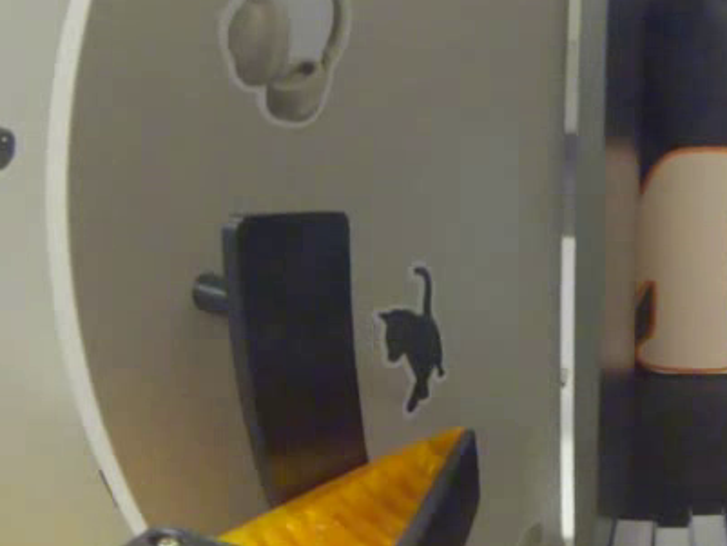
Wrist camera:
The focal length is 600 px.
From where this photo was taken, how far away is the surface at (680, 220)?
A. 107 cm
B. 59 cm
B
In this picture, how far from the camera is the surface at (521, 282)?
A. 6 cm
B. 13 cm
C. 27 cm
C
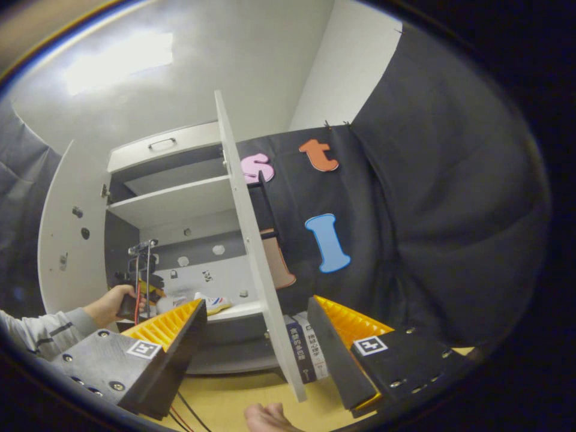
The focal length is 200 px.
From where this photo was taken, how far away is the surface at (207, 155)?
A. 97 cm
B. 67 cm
B
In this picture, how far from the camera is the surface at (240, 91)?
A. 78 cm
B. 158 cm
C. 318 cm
B
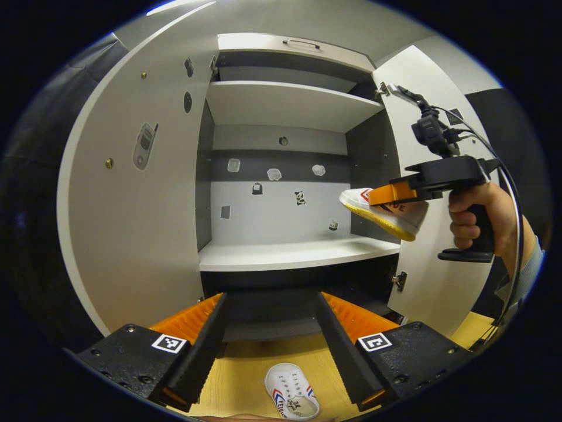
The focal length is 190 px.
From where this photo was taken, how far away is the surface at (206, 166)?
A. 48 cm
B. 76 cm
A
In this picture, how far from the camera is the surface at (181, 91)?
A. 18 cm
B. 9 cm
A
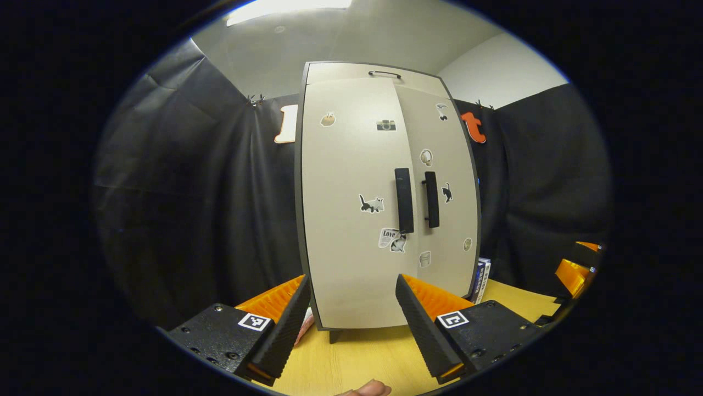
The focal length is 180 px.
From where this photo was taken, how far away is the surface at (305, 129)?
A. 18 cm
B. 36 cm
B
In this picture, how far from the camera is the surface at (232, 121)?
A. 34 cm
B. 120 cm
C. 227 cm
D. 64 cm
D
